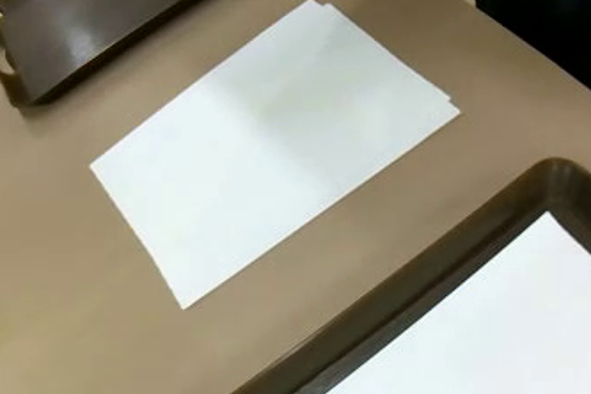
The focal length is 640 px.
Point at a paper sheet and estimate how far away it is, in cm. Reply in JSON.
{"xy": [313, 109], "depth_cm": 58.8}
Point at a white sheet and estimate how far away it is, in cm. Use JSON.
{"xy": [542, 345], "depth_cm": 42.6}
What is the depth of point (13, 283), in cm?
59.6
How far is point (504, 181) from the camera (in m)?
0.498
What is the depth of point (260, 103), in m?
0.610
